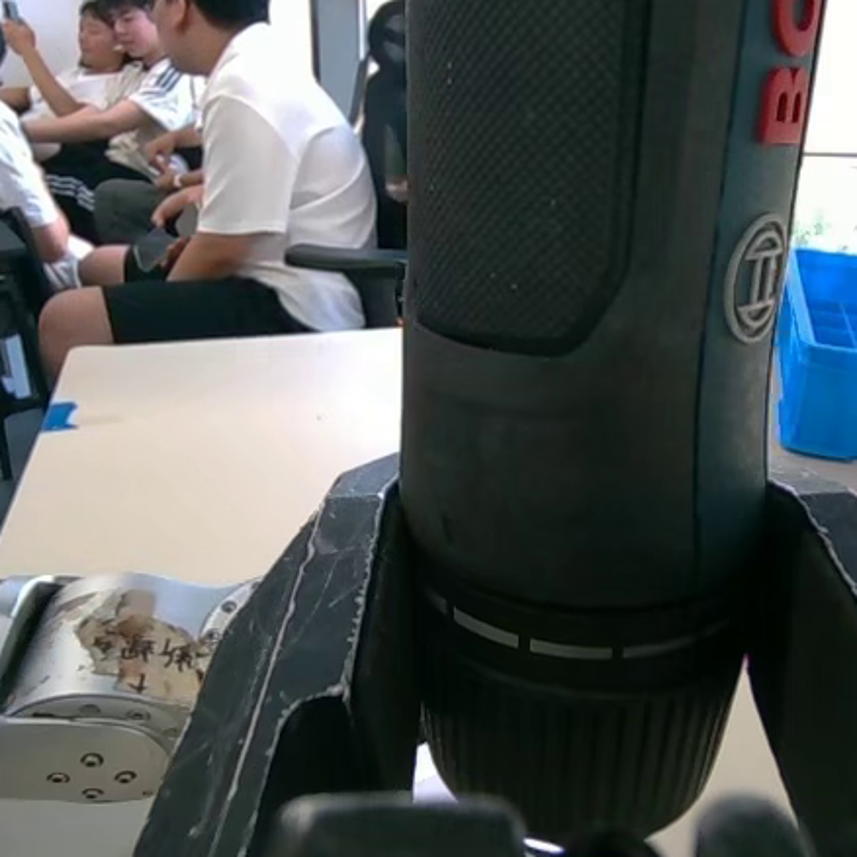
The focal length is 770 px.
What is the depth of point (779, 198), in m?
0.064
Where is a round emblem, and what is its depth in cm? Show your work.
Position in the image: (756, 270)
Opposite edges: (746, 343), (762, 215)
Apparent span = sqrt((762 - 746)^2 + (343 - 215)^2) = 129 px
True span: about 1.1 cm
Depth = focal length * true span / apparent span = 770 * 1.1 / 129 = 6.6 cm
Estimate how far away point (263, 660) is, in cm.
6.0
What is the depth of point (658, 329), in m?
0.062
